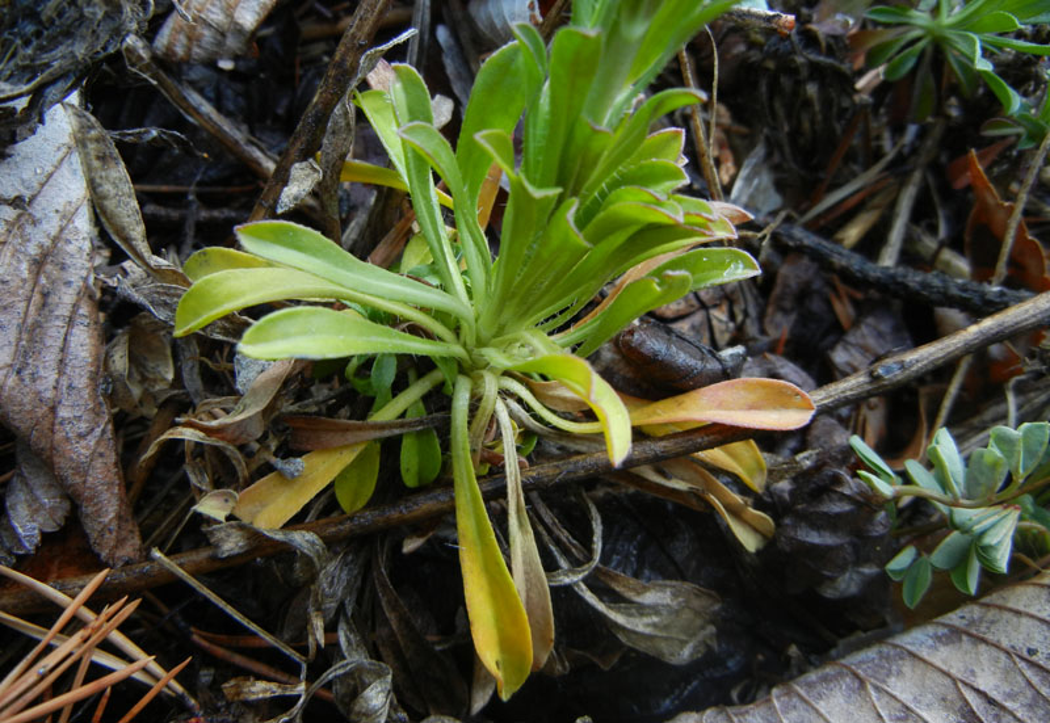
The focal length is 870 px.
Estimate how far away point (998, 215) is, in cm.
20.0
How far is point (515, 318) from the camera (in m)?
0.145
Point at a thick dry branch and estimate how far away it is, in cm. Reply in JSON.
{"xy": [898, 276], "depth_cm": 19.7}
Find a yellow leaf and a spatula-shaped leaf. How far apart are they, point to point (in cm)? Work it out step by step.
Yellow leaf: pixel (733, 406), depth ≈ 14.6 cm
Spatula-shaped leaf: pixel (486, 567), depth ≈ 13.5 cm
Gap in the image plane ≈ 4.8 cm
Depth gap = 14.6 - 13.5 = 1.1 cm
Total distance = √(gap in the image plane² + depth gap²) = √(4.8² + 1.1²) = 4.9 cm
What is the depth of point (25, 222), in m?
0.149
